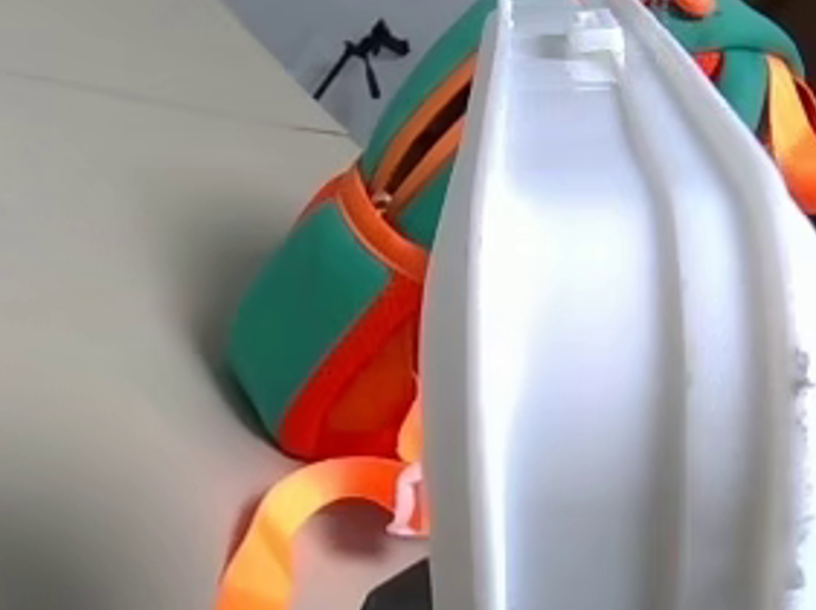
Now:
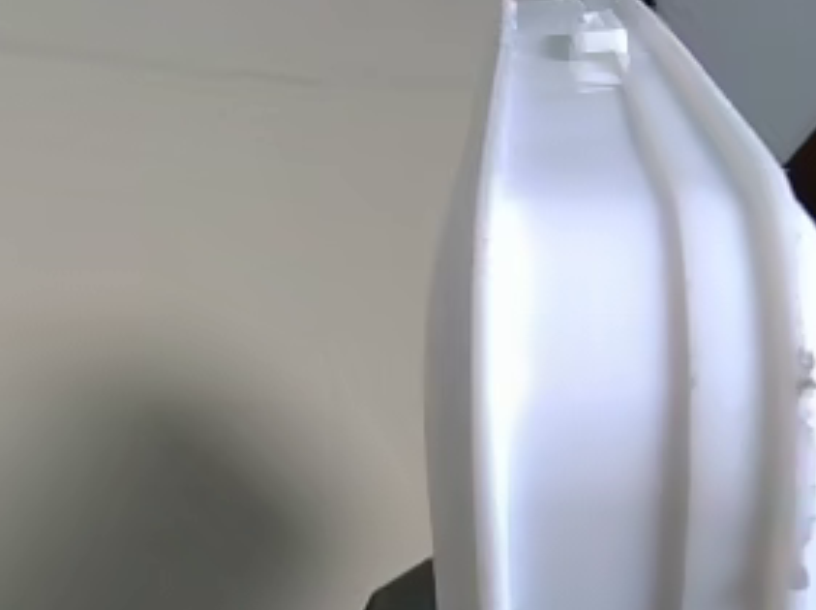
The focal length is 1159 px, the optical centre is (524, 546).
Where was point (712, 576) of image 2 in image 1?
moved
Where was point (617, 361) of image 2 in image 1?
moved
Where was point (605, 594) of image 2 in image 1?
moved
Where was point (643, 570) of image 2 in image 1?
moved
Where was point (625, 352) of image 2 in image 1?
moved
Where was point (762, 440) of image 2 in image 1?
moved
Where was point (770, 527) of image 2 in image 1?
moved
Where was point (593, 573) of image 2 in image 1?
moved
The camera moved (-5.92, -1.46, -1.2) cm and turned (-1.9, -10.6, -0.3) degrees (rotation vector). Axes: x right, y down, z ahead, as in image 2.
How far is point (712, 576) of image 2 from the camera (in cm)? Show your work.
Match in image 1: it moved, so can't triangulate
Depth ~ 7.8 cm
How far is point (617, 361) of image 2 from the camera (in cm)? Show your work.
Match in image 1: it moved, so can't triangulate
Depth ~ 7.4 cm
